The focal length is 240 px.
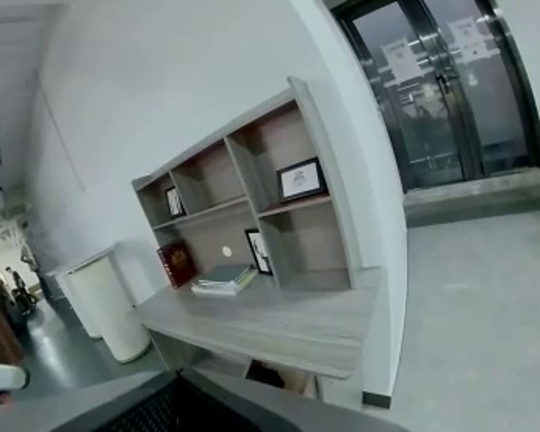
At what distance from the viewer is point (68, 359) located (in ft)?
4.15

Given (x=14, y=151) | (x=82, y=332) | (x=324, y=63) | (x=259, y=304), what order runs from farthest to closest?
(x=14, y=151) → (x=82, y=332) → (x=259, y=304) → (x=324, y=63)

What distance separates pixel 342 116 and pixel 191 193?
0.65 m

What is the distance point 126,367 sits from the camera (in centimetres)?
113.2

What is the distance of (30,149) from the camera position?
2.07 meters

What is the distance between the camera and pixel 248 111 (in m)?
0.80

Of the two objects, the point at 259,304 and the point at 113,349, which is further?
the point at 113,349

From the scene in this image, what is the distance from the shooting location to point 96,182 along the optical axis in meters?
1.48

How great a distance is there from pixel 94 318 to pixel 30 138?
2673mm

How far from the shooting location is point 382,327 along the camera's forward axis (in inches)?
33.98

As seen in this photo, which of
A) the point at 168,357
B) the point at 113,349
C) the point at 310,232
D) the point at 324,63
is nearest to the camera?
the point at 324,63

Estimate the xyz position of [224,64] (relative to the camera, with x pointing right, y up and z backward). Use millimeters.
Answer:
(-128, 551, -805)

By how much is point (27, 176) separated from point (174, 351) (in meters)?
3.93

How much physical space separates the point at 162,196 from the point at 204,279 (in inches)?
20.09

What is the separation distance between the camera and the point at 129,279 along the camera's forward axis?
1730 mm

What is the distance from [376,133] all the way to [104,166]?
1.56m

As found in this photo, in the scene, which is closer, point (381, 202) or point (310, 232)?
point (381, 202)

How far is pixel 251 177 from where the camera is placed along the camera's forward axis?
834 mm

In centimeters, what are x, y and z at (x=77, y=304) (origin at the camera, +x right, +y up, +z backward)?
(-161.4, -73.9, -145.7)

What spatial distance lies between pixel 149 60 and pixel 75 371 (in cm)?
211.8

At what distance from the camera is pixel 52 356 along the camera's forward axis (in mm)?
1312

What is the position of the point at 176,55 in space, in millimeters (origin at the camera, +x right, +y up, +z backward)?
(-333, 685, -860)
